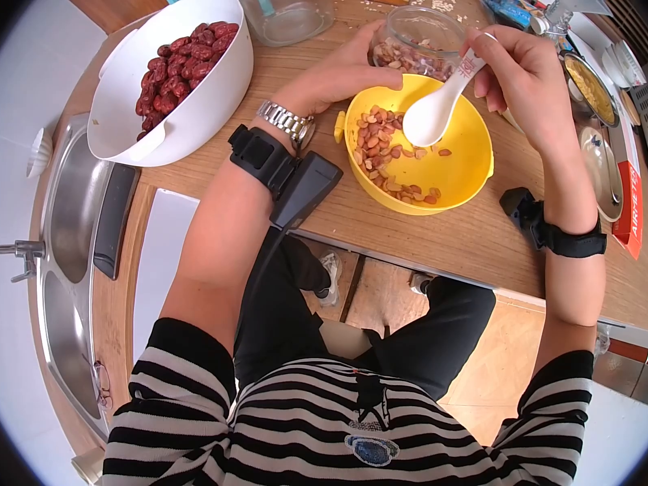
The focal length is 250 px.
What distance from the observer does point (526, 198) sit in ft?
0.56

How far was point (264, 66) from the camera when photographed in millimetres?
254

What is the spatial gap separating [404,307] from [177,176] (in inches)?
35.91

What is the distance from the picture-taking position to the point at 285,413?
0.17 meters

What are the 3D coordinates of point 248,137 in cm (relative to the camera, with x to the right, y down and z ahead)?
(-6.2, -8.5, 18.4)

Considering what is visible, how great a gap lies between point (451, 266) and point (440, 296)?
456 millimetres

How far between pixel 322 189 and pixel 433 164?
11.6cm

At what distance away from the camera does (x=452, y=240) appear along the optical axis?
0.731 feet

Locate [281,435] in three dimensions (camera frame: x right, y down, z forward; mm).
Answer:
(-33, 148, 147)

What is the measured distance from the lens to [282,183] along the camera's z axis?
20.3 centimetres

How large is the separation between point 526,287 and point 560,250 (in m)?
0.09

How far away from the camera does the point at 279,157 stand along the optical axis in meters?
0.20

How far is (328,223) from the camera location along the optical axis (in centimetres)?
23.6

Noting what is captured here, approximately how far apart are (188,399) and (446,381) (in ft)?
1.58

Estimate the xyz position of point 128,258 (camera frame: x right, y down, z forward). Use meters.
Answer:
(-0.267, 0.024, 0.264)

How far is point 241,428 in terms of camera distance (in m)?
0.14

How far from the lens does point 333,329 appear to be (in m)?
0.54

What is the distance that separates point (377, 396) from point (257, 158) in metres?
0.25
